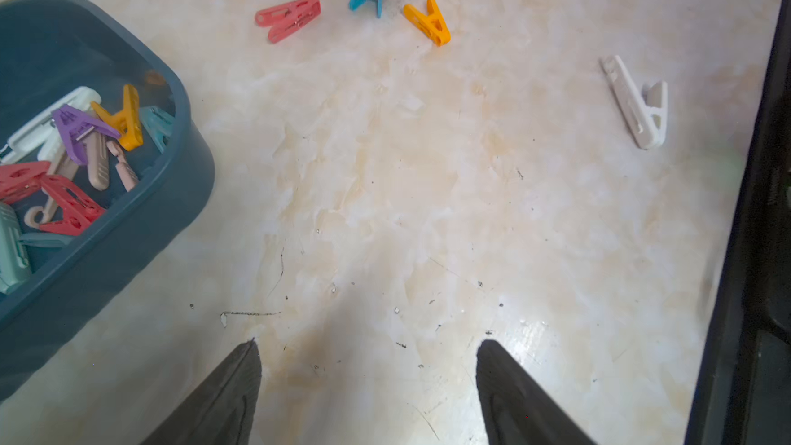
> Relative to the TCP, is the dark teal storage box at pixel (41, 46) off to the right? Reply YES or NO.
NO
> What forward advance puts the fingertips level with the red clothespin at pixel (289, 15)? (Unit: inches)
roughly 9.0 inches
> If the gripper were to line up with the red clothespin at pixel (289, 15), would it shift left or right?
left
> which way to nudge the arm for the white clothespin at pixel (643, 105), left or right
right
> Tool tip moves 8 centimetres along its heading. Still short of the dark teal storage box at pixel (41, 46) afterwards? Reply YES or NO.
YES
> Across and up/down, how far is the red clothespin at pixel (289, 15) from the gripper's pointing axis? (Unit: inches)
left 2.4 inches / up 3.8 inches
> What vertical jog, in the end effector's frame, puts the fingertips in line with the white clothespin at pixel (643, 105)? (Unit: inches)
up 1.6 inches
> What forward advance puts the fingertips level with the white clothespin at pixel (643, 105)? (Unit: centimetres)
roughly 16.9 centimetres
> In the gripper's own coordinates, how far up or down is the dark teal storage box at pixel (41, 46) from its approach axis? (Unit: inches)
up 3.1 inches
